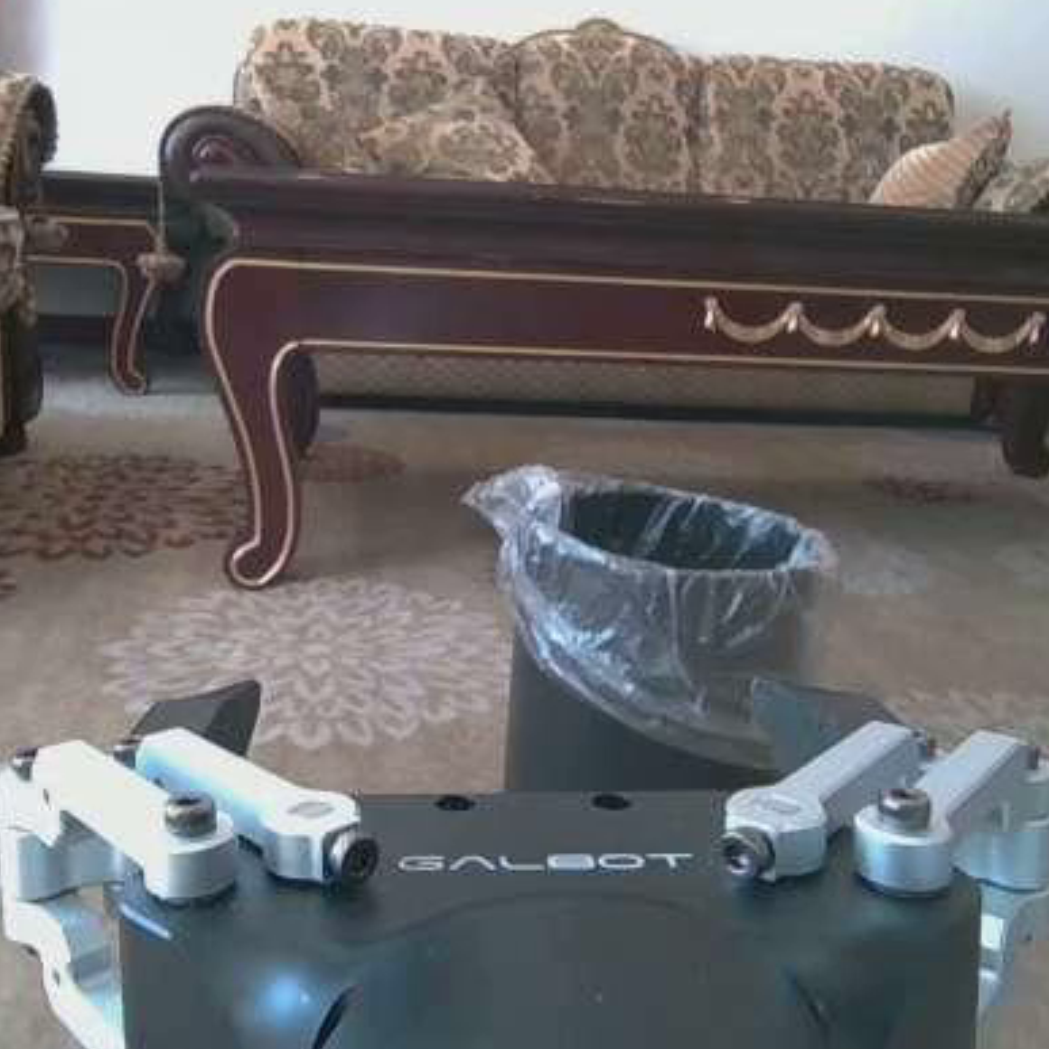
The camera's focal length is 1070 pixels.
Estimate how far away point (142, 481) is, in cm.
179.9
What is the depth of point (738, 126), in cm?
302.2
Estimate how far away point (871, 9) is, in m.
3.30
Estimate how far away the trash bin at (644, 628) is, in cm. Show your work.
Physical size ~ 19.9 cm
Endpoints: (516, 628), (809, 628)
Size in pixels = 809 - 516 = 293 px
Distance from the camera = focal length * physical size / size in pixels = 1070 * 19.9 / 293 = 72.7 cm
